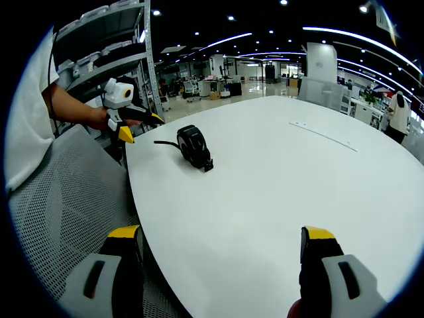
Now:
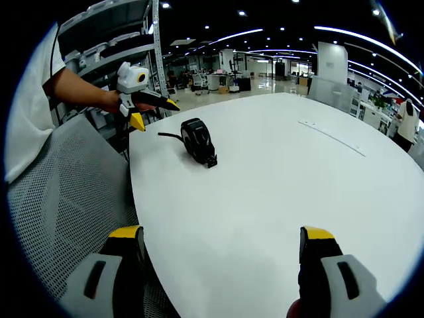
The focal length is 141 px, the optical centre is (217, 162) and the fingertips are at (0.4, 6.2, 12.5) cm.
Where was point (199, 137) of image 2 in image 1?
[195, 143]
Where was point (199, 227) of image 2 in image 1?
[200, 227]
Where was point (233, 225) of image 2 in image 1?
[232, 227]
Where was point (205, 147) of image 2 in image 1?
[201, 152]
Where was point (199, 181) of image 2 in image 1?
[197, 185]
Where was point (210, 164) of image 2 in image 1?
[207, 167]
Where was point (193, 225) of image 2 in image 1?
[194, 226]
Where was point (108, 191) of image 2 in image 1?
[110, 198]
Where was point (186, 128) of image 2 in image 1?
[182, 135]
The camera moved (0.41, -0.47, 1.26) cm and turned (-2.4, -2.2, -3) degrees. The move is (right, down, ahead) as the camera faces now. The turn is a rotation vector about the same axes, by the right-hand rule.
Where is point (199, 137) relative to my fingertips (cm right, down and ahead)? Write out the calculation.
Same point in image 1: (195, 143)
Lens distortion: small
Without the rotation = (195, 143) rotated by (2.4, 2.2, 3) degrees = (202, 136)
Disparity in x = 202 - 199 = 3 px, too small to triangulate
Depth ≈ 28.0 cm
Right of the camera ≈ -3.7 cm
Down from the camera ≈ -5.2 cm
From the fingertips = (right, down, depth) - fingertips = (-3.7, -5.2, 28.0) - (0.4, 6.2, 12.5) = (-4.1, -11.4, 15.5) cm
Would closing now pinch that exact spot? no
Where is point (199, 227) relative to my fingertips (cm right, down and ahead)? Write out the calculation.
Same point in image 1: (200, 227)
Lens distortion: small
Without the rotation = (200, 227) rotated by (2.4, 2.2, 3) degrees = (203, 219)
Disparity in y = 219 - 227 = -8 px, too small to triangulate
Depth ≈ 18.9 cm
Right of the camera ≈ -2.7 cm
Down from the camera ≈ 9.4 cm
From the fingertips = (right, down, depth) - fingertips = (-2.7, 9.4, 18.9) - (0.4, 6.2, 12.5) = (-3.1, 3.2, 6.4) cm
Would closing now pinch that exact spot? no
